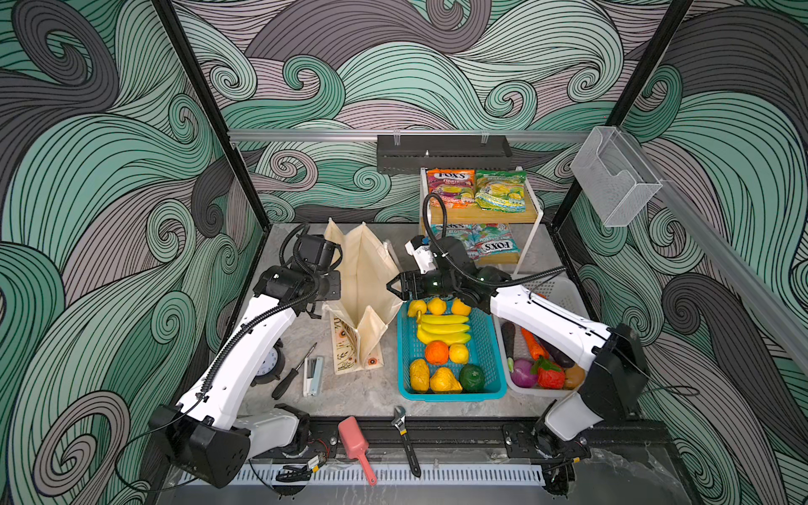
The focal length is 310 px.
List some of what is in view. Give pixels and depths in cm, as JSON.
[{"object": "small yellow fruit", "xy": [459, 354], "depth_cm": 83.9}, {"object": "orange toy fruit", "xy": [437, 352], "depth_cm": 83.2}, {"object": "yellow banana bunch", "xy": [450, 329], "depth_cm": 90.5}, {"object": "green Fox's candy bag", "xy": [497, 190], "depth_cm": 79.3}]
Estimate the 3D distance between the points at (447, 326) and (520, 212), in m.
0.385
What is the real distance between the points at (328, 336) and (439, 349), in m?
0.339
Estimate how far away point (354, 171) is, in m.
1.100
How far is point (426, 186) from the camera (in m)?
0.832
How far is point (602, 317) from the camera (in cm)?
101.4
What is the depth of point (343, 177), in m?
1.118
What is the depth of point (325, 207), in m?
1.250
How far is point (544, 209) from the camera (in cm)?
123.4
